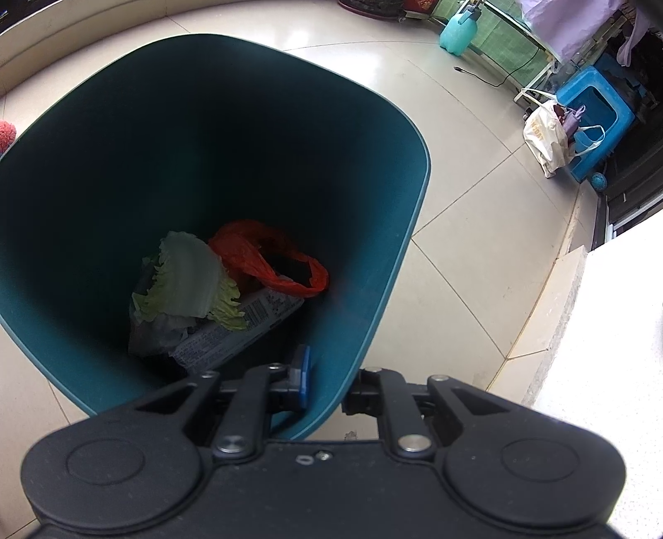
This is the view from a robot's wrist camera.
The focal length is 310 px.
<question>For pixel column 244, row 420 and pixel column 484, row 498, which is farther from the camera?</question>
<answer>Pixel column 244, row 420</answer>
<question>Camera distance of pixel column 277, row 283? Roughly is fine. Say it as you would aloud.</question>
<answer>Twenty-seven centimetres</answer>
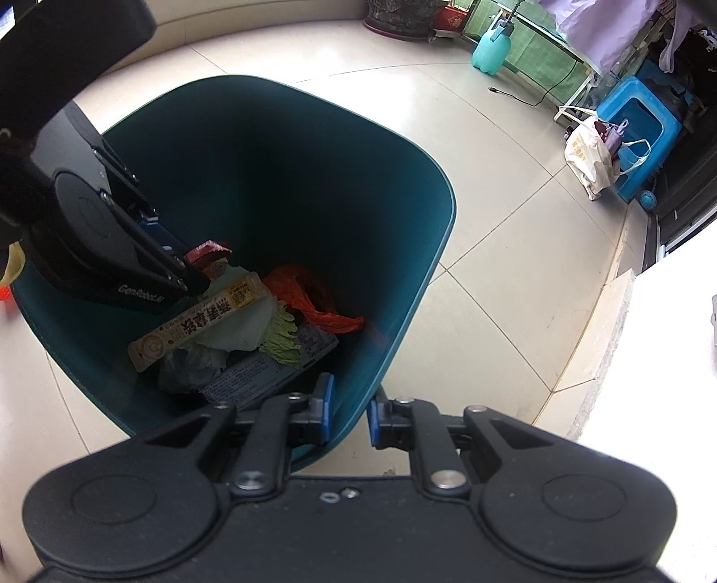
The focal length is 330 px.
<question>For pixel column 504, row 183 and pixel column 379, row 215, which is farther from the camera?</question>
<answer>Pixel column 504, row 183</answer>
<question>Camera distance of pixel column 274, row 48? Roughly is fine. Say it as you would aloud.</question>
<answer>Seventy-seven centimetres</answer>
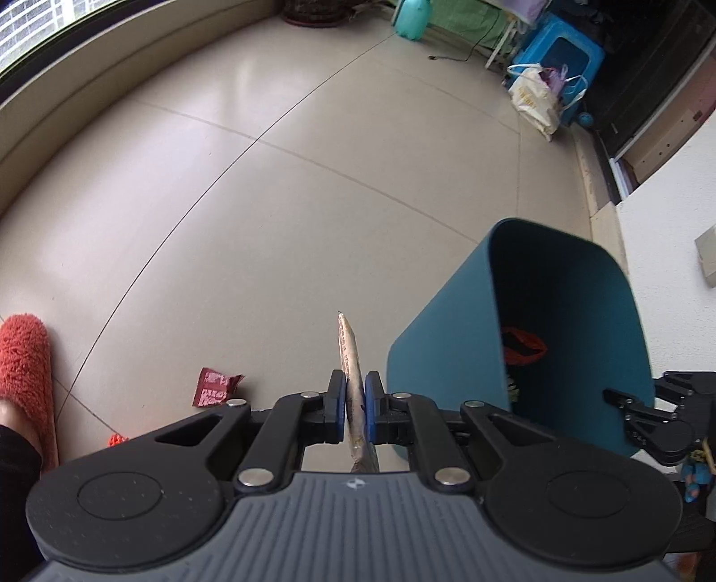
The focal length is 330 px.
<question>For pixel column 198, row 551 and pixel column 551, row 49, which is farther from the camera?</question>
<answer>Pixel column 551, row 49</answer>
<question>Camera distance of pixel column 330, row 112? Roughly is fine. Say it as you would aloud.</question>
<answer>Seventy-three centimetres</answer>
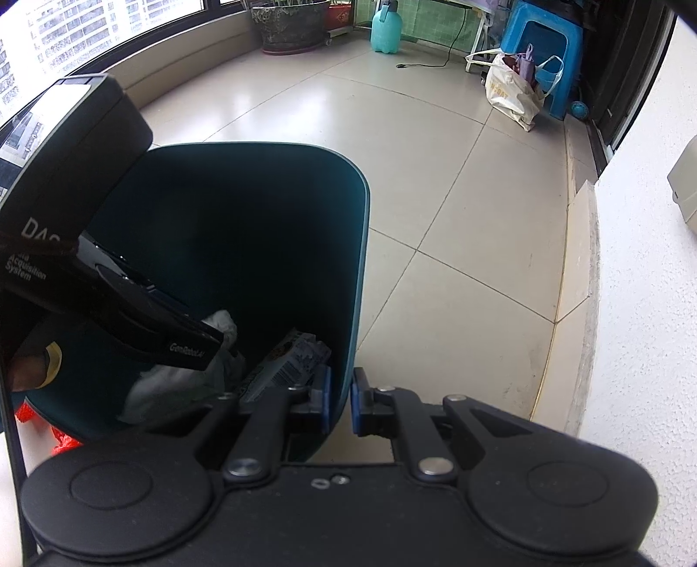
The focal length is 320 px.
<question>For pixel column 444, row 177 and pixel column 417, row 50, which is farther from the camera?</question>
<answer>Pixel column 417, row 50</answer>
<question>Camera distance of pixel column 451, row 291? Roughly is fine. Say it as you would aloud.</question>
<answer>Fifty centimetres</answer>
